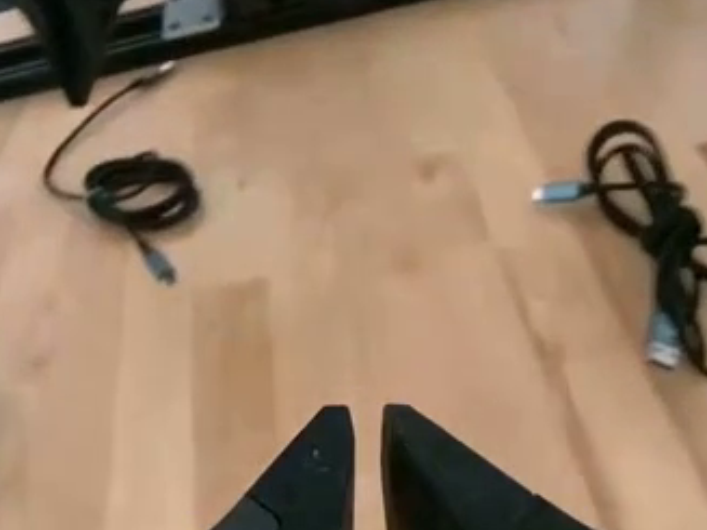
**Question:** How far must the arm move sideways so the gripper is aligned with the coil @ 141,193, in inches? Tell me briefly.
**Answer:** Close to 5.4 inches left.

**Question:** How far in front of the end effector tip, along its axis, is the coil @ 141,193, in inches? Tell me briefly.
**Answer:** Around 16.2 inches forward.

